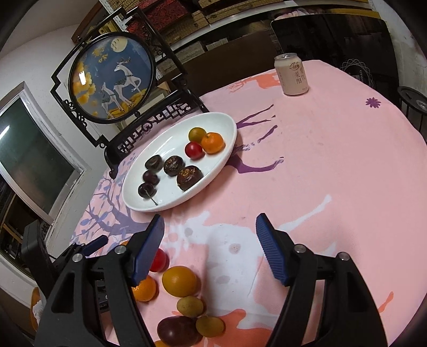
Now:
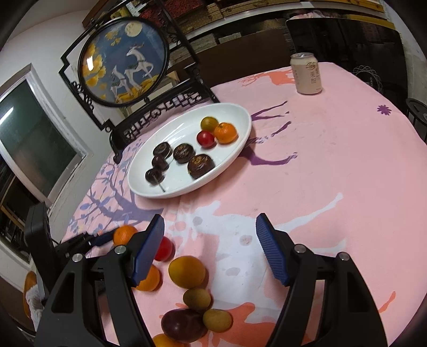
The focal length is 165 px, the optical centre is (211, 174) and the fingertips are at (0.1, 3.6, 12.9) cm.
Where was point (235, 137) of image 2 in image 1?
[222, 147]
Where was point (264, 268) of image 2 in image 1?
[253, 275]
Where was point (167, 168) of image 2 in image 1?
[158, 181]
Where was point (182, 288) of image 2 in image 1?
[175, 296]
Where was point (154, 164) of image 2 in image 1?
[145, 179]
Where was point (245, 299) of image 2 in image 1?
[236, 305]
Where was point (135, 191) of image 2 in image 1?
[130, 206]
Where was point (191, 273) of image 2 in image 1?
[183, 282]
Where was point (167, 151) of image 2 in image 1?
[158, 164]
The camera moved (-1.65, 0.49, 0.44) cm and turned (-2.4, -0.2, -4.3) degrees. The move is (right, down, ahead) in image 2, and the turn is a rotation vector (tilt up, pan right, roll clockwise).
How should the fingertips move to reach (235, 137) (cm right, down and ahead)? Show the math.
Match in image 1: (222, 147)
Lens distortion: small
Without the rotation = (222, 147) rotated by (2.4, 0.2, 4.3) degrees = (225, 141)
Parallax in x = 225 - 235 = -10 px
Pixels from centre = 225 - 211 = 14 px
Depth = (focal length * move right - pixels from centre * move ahead) / parallax = (165 * (-1.65) - 14 * 0.44) / (-10) = (-272.25 - 6.16) / (-10) = -278.41 / (-10) = 27.8 cm
Right of the camera ≈ 4.2 cm
Down from the camera ≈ -6.3 cm
Offset = (right, down, depth) - fingertips = (4.2, -6.3, 27.8) - (0.1, 3.6, 12.9) = (4.1, -9.9, 14.9) cm
Between the fingers? no
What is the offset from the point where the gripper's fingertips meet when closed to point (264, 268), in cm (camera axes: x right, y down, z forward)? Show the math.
Match in image 1: (253, 275)
Lens distortion: too large to triangulate
Depth by eye ≈ 13.1 cm
Right of the camera ≈ 5.0 cm
Down from the camera ≈ 8.9 cm
Offset = (right, down, depth) - fingertips = (5.0, 8.9, 13.1) - (0.1, 3.6, 12.9) = (4.9, 5.3, 0.2) cm
Between the fingers? no
